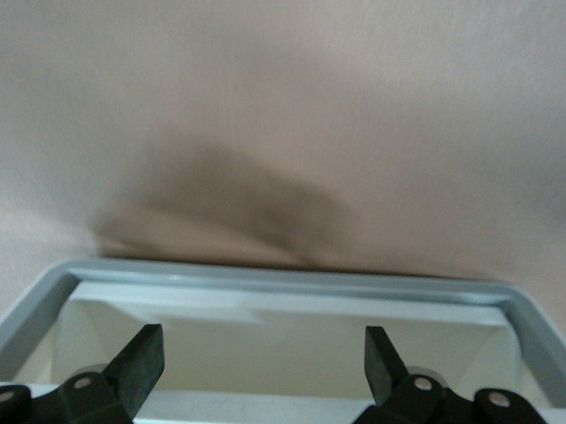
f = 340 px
### How much more must the gripper move forward for its fingers to be level with the drawer near (292, 292) in cm? Number only.
3.4

### Follow the gripper's pointing line: does it get within 5.1 cm of the drawer near (292, 292)?
yes

